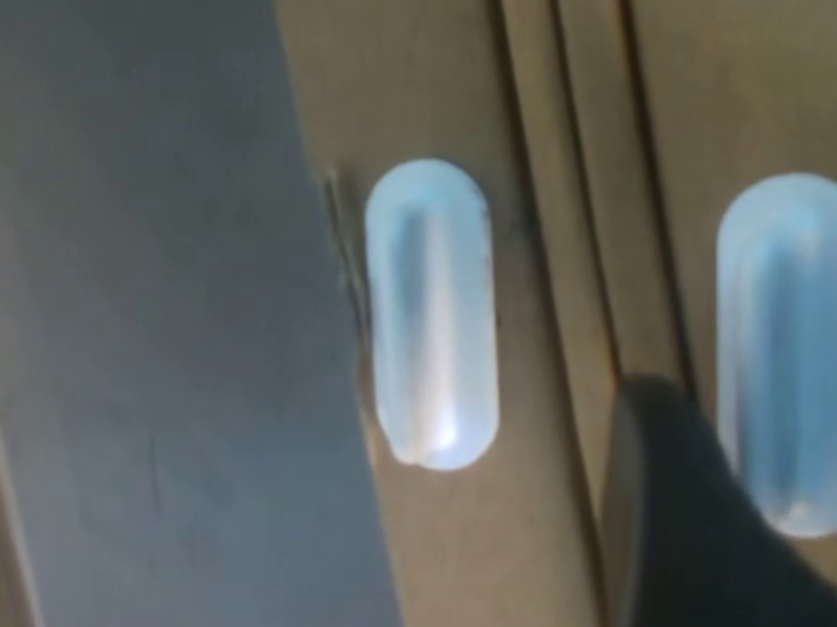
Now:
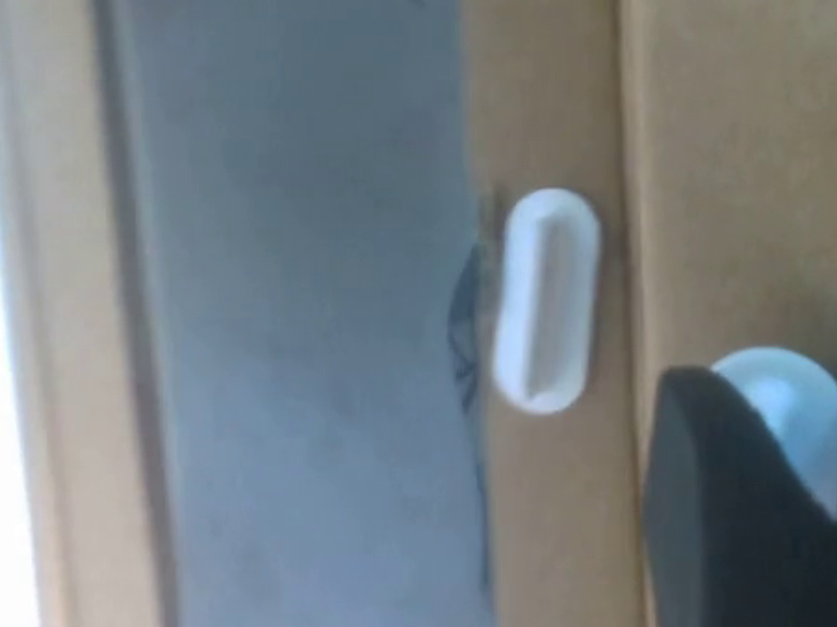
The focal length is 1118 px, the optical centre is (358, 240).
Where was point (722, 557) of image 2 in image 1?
on the gripper
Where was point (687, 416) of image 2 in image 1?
on the gripper
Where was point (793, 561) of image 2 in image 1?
on the gripper
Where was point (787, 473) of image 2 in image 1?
on the gripper
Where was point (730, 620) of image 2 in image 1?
on the gripper
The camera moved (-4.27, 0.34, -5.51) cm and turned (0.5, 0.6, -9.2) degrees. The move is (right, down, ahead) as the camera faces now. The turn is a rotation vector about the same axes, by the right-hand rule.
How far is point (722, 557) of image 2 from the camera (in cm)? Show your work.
Match in image 1: it moves with the camera, so can't triangulate
Estimated depth ≈ 7.5 cm
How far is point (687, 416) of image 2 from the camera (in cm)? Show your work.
Match in image 1: it moves with the camera, so can't triangulate
Estimated depth ≈ 10.2 cm
